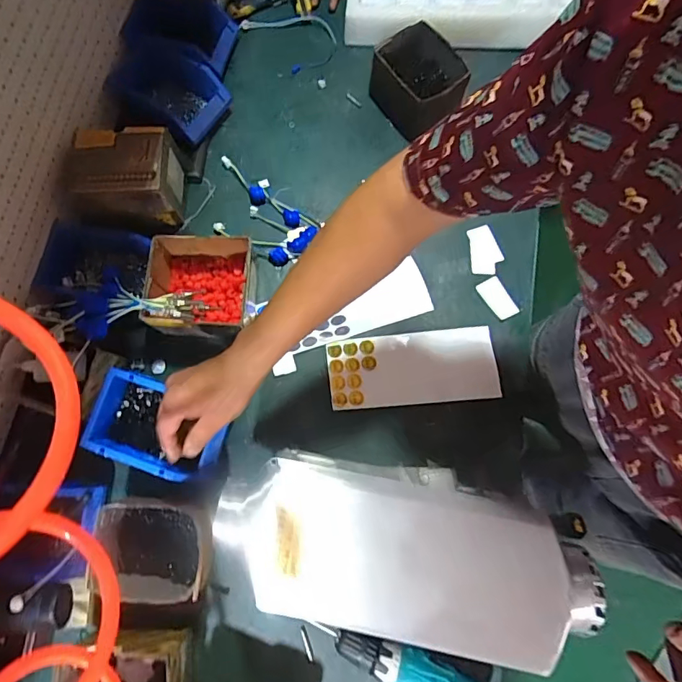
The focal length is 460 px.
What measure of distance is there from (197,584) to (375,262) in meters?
0.452

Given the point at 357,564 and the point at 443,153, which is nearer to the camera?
the point at 443,153

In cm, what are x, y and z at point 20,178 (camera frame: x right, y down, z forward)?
(-44.6, -22.6, 56.1)

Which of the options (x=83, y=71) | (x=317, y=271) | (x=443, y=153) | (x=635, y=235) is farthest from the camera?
(x=83, y=71)

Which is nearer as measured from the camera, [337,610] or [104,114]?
[337,610]

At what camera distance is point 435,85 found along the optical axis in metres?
0.768

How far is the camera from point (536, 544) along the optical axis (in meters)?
0.489

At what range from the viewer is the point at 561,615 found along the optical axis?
47.9 centimetres

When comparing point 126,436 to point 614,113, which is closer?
point 614,113

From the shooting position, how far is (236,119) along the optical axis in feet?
2.598

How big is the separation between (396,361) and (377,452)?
0.448ft

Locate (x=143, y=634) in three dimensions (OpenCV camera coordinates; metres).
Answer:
(-0.257, 0.373, 0.588)

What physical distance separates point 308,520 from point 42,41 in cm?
70.4

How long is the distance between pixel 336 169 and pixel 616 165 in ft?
1.933

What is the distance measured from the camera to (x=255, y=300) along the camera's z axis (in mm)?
732

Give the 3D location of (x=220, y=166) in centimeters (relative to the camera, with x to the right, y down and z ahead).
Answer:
(-21.8, -31.4, 76.9)

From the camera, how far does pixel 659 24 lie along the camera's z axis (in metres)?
0.200

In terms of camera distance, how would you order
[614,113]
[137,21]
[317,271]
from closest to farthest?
[614,113] < [317,271] < [137,21]

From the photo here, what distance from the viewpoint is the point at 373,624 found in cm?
46.2

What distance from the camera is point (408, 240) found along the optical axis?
0.449 meters

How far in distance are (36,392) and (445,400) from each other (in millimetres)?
605

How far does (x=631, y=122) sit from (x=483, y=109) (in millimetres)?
99

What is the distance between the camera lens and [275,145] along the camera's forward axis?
0.785 meters
